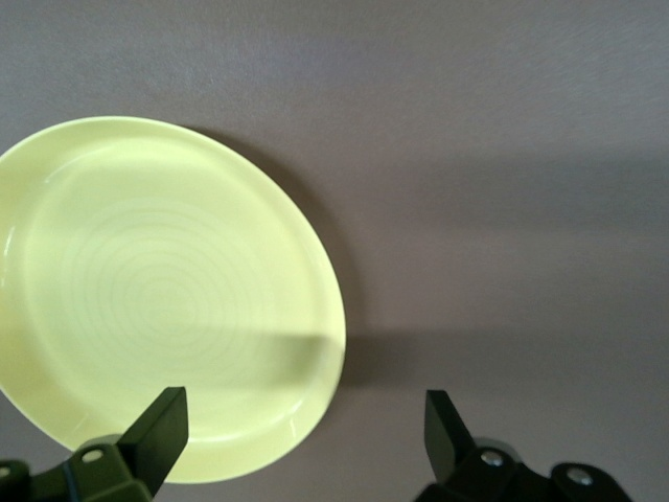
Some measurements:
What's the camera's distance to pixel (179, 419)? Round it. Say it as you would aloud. Fourteen centimetres.
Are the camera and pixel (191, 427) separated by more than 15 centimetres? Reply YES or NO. YES.
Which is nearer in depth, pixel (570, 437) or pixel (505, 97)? Pixel (505, 97).
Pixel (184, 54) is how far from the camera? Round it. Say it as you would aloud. Seventeen centimetres.
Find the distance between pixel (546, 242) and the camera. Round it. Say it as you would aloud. Seventeen centimetres.
